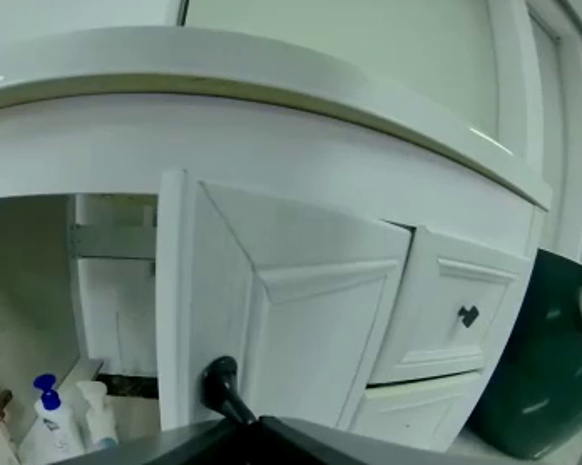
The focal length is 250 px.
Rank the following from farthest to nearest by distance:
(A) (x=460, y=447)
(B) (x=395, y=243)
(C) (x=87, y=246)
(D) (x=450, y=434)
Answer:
(A) (x=460, y=447) > (C) (x=87, y=246) > (D) (x=450, y=434) > (B) (x=395, y=243)

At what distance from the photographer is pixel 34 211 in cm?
38.5

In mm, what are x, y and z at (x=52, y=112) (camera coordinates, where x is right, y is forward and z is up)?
(-200, 166, 123)

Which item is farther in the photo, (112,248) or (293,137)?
(112,248)

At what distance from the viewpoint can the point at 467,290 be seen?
0.34 metres

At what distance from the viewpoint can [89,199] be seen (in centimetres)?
57.7

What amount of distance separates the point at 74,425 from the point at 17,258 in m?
0.34

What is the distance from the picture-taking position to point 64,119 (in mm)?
171

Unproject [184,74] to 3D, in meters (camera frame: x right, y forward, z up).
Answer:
(-0.077, 0.183, 0.129)

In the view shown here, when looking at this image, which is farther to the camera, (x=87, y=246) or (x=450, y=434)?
(x=87, y=246)

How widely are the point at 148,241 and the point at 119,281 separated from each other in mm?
176

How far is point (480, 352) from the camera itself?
0.39m

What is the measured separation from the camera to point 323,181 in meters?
0.25

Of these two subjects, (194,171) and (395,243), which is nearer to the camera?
(194,171)

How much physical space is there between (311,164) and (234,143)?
7.2 cm

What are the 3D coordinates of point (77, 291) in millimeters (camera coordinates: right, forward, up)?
(-602, 550, -137)

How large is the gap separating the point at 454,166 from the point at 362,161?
13.5 cm

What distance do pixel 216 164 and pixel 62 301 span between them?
1.992 ft

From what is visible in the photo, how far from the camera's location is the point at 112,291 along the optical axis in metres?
0.62

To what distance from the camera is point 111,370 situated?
614mm

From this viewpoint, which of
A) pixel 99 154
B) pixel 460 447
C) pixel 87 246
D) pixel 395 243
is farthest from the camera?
pixel 460 447

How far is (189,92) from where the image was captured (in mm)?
205

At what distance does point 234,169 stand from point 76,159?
0.465ft
